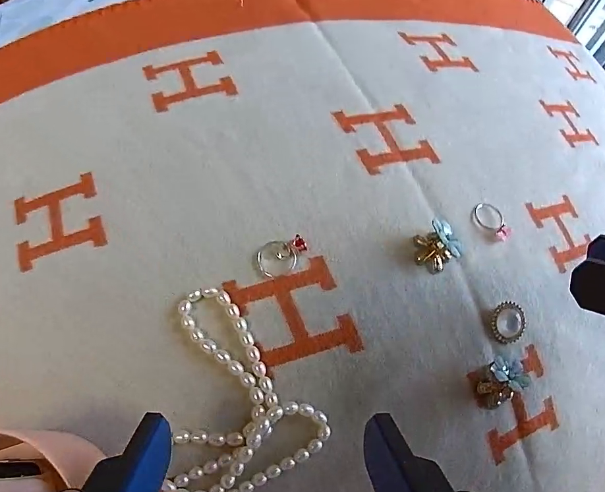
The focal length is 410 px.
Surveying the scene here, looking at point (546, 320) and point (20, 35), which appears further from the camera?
point (20, 35)

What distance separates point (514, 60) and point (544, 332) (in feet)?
0.746

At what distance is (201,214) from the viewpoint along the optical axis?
18.1 centimetres

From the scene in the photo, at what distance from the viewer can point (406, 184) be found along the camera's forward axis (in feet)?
0.666

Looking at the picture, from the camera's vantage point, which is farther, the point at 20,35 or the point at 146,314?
the point at 20,35

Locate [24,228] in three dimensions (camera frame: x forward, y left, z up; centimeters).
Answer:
(16.7, 13.6, 1.5)

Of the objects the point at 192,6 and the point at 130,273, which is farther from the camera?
the point at 192,6

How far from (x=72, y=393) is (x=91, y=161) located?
0.381 feet

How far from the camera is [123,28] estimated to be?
23.5cm

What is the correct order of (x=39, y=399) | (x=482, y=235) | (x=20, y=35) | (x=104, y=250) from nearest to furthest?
1. (x=39, y=399)
2. (x=104, y=250)
3. (x=482, y=235)
4. (x=20, y=35)

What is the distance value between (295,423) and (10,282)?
0.146m

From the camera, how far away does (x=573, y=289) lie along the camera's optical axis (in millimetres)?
129

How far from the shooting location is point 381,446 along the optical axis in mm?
93

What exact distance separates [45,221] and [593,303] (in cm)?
24.0

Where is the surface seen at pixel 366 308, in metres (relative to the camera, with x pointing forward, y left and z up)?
(0.172, -0.028, -0.027)

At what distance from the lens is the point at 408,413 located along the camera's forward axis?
156 mm

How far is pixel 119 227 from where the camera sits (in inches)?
6.81

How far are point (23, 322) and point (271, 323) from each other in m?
0.113

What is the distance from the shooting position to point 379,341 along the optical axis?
167mm

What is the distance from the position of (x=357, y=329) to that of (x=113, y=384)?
4.12 inches

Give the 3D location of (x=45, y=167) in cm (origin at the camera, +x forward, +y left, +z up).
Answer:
(18.2, 13.4, 4.8)

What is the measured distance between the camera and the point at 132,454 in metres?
0.086

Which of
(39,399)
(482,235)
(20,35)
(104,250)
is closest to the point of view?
(39,399)
